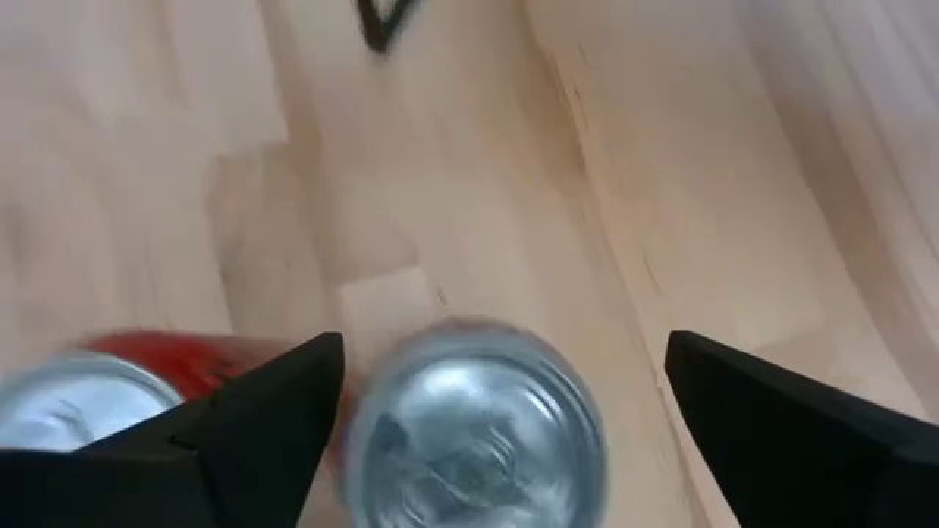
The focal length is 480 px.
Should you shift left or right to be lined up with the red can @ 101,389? Left.
